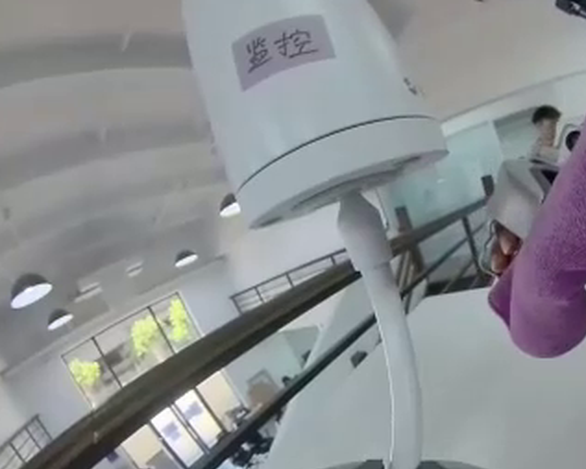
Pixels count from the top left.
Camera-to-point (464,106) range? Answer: Point (464,106) has a depth from the camera of 3.39 metres.
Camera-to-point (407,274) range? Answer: Point (407,274) has a depth from the camera of 3.92 metres.
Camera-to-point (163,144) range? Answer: Point (163,144) has a depth from the camera of 4.93 metres.
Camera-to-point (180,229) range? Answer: Point (180,229) has a depth from the camera of 7.56 metres.
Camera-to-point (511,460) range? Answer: Point (511,460) has a depth from the camera of 0.20 metres.
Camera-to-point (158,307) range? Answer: Point (158,307) has a depth from the camera of 7.56 metres.
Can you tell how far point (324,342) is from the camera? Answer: Point (324,342) lies at roughly 2.63 metres from the camera.
